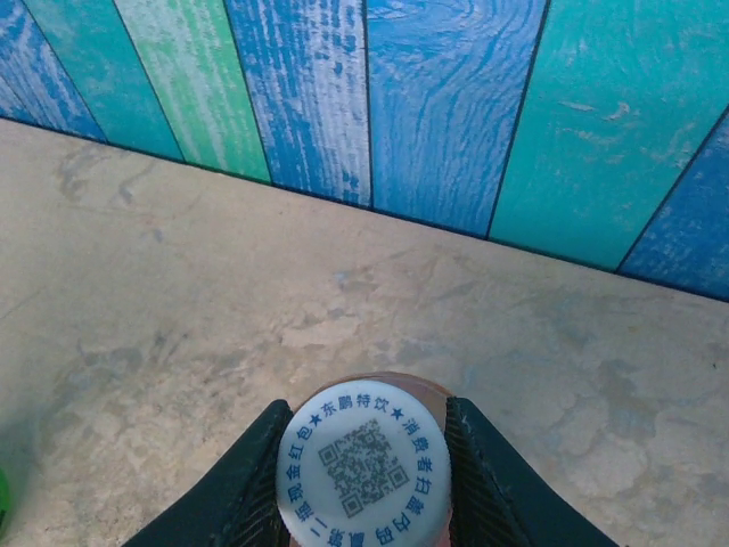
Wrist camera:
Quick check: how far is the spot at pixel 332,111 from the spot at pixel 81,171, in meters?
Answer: 0.248 m
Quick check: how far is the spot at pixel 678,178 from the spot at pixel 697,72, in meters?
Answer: 0.063 m
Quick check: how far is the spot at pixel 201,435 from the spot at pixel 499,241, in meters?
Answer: 0.248 m
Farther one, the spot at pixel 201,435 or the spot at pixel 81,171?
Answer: The spot at pixel 81,171
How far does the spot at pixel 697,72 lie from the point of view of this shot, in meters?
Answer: 0.208 m
